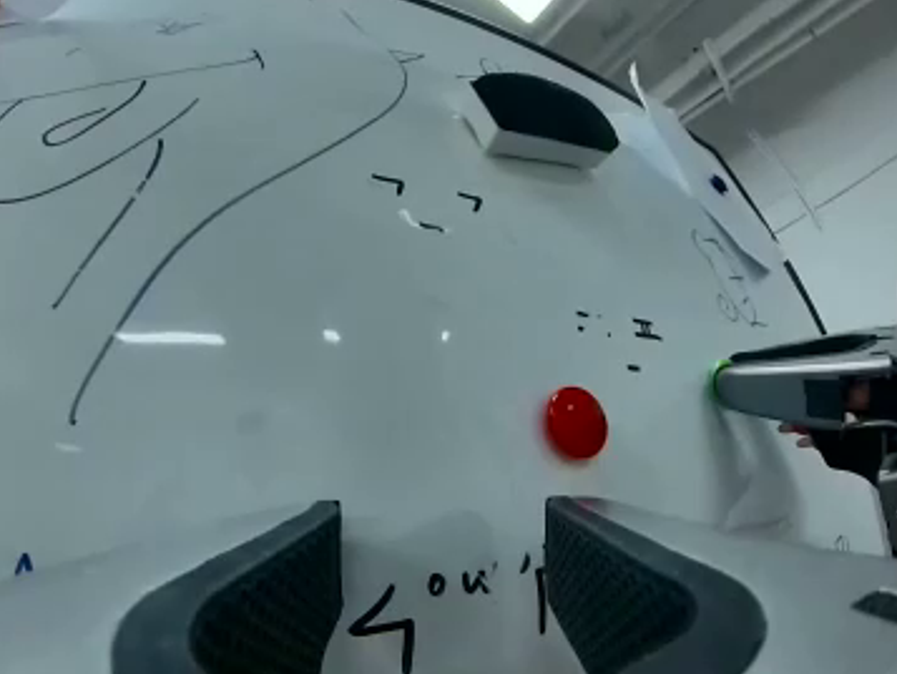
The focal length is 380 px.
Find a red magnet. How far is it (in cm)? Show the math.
Location: (574, 421)
Edges: (574, 386), (574, 461)
Apparent size = 461 - 386 = 75 px
Physical size ≈ 3.0 cm
Distance = focal length · physical size / apparent size = 380 · 3.0 / 75 = 15.2 cm
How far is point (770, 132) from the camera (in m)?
1.543
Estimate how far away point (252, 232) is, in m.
0.138
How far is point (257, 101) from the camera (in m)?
0.176
